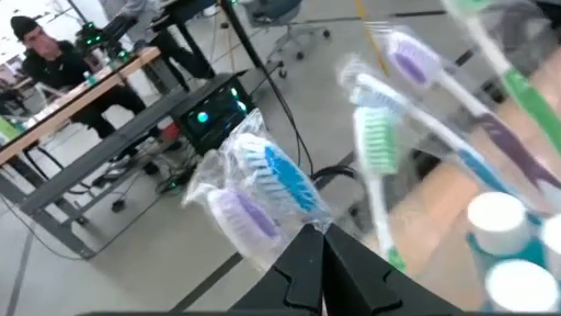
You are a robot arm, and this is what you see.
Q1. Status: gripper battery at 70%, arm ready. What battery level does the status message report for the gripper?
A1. The gripper battery is at 70%.

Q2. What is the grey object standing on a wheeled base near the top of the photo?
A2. It is an office chair.

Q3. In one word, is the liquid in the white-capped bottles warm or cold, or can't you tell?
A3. Unknown

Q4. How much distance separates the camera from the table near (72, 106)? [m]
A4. 1.99 m

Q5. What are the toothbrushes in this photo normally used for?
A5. They are used for cleaning teeth.

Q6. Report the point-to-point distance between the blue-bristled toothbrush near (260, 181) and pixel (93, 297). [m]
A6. 2.30 m

